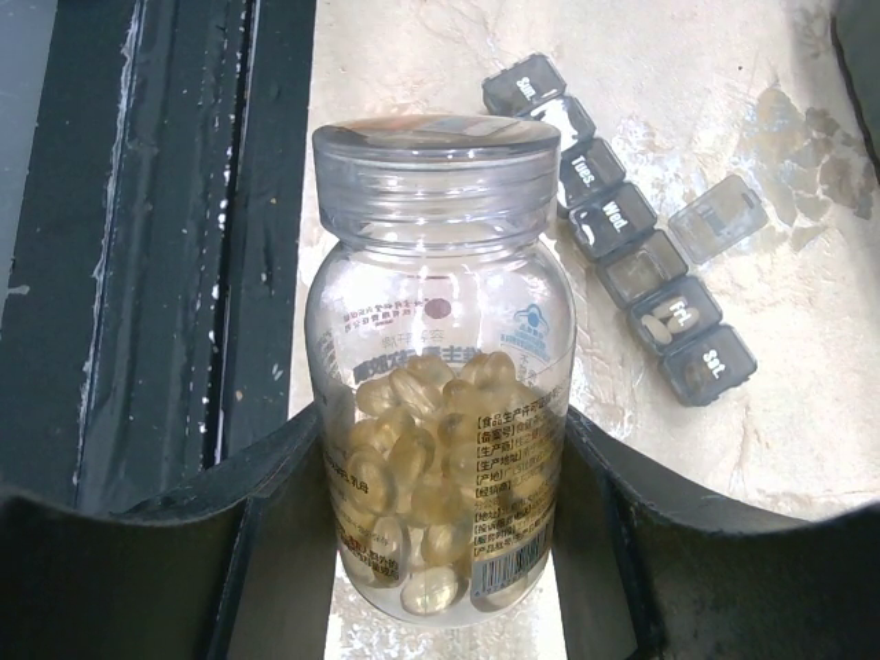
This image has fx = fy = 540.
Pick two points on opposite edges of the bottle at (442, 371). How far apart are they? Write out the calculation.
True span ≈ 4.8 cm
Opposite edges: (311, 371), (569, 371)
Apparent span = 569 - 311 = 258 px
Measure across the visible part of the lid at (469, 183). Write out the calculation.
True span ≈ 3.7 cm
Opposite edges: (318, 183), (556, 183)
Apparent span = 556 - 318 = 238 px
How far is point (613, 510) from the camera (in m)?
0.078
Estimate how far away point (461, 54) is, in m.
0.313
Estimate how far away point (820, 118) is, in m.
0.303
